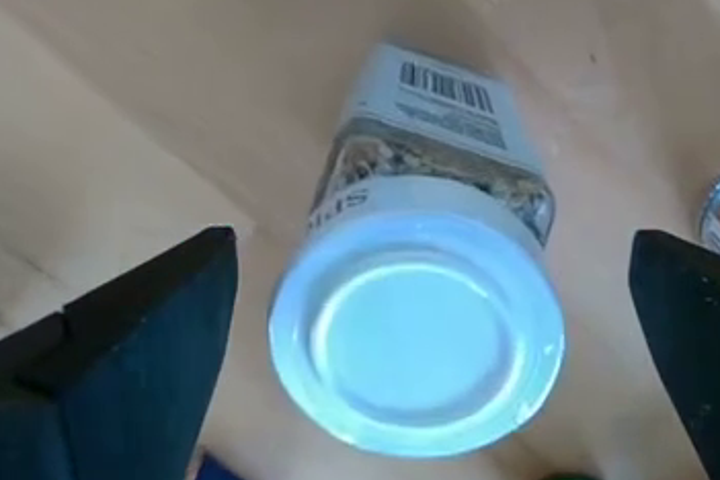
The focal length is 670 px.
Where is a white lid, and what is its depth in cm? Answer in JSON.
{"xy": [415, 325], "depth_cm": 9.7}
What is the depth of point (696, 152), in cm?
19.8
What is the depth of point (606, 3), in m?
0.184
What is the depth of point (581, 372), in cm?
22.7
